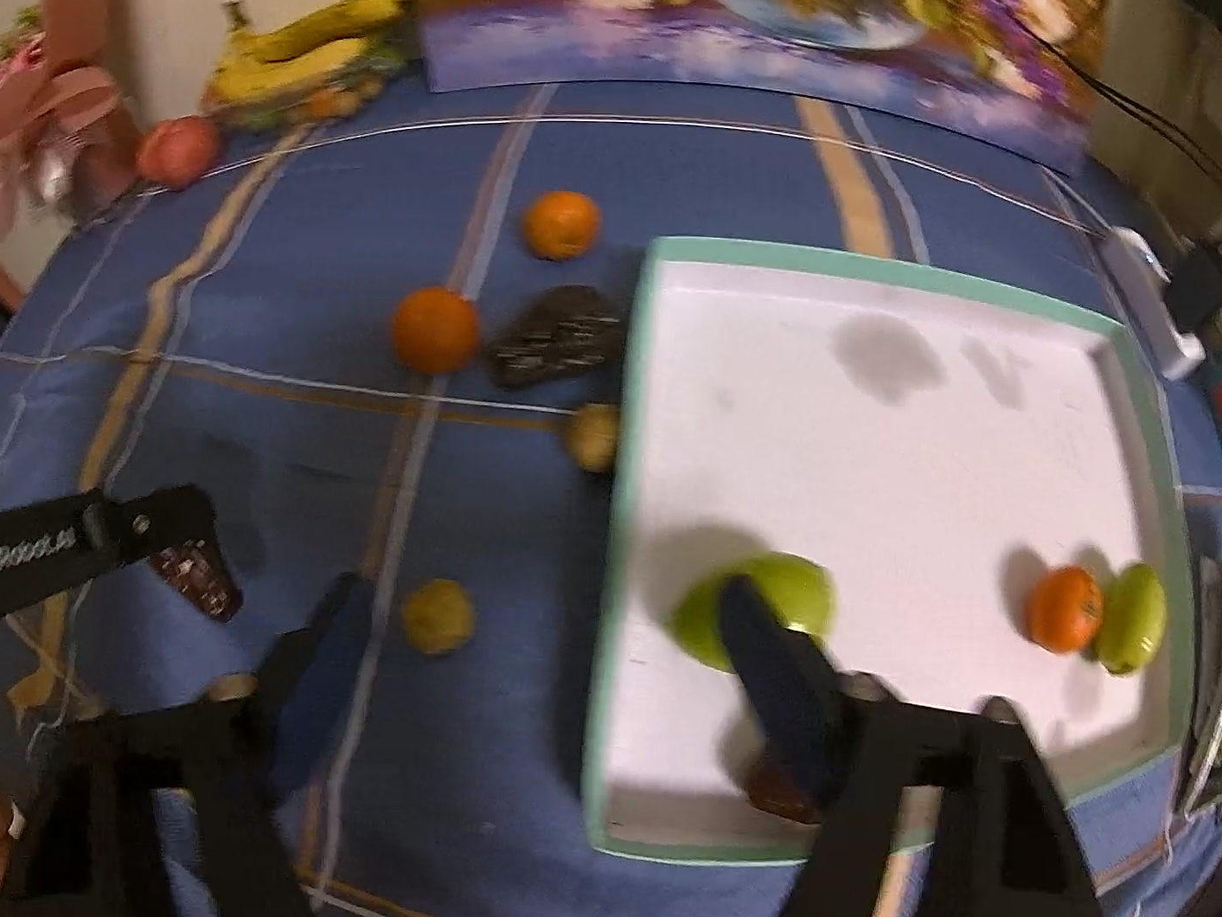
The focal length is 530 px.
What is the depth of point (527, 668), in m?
0.17
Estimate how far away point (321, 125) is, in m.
0.38
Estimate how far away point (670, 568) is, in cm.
17.7
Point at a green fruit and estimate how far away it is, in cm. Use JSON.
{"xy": [791, 585], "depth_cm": 13.6}
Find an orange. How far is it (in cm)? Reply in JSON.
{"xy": [436, 323], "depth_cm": 21.2}
